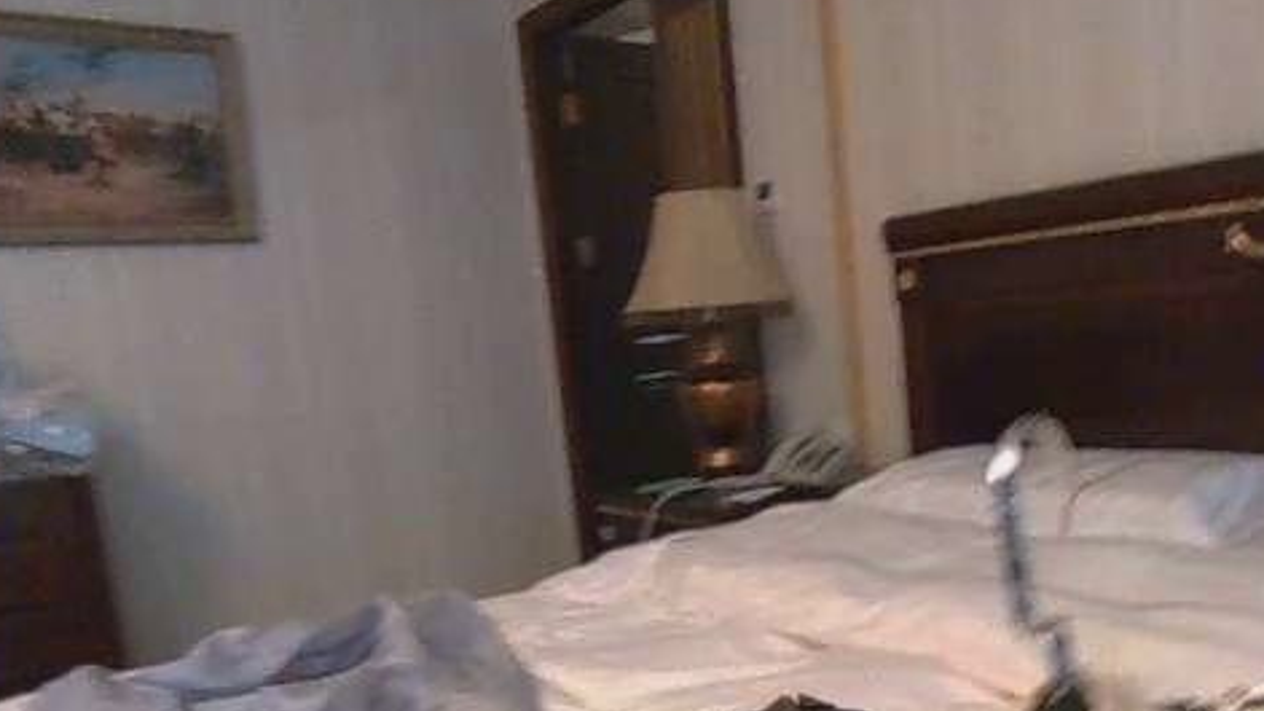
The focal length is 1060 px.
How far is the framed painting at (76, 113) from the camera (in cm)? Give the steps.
True size ≈ 61.7 cm
Edge pixels: (76, 20), (76, 242)
Apparent size = 242 - 20 = 222 px
Distance from the camera = focal length × true size / apparent size = 1060 × 61.7 / 222 = 294.6 cm
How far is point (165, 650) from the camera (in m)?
3.17
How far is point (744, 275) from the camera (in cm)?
261.1
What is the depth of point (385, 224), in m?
3.51
